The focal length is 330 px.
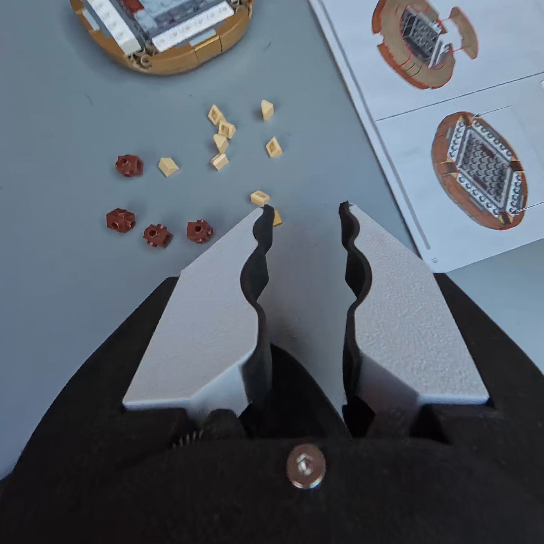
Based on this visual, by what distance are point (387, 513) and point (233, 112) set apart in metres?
0.194

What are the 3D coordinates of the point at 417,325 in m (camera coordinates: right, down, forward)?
(0.035, 0.012, 0.077)

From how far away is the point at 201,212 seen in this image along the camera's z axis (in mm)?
181

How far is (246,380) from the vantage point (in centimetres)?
7.5

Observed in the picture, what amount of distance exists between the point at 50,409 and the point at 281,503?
0.156ft

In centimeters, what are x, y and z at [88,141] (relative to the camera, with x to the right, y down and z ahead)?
(-10.2, -7.5, 19.2)

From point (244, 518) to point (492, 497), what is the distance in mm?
35

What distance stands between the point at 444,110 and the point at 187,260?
0.172 meters

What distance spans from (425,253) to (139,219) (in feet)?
0.503

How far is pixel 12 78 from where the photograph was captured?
202mm

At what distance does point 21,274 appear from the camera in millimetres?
183

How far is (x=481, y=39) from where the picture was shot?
0.181 meters

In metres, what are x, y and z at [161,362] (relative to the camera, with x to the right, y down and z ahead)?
(-0.023, 0.018, 0.076)

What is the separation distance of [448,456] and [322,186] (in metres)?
0.148

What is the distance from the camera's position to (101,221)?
0.604 ft

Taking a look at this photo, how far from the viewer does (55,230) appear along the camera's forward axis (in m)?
0.185

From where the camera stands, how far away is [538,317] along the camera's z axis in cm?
15.7

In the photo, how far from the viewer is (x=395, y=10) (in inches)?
7.37
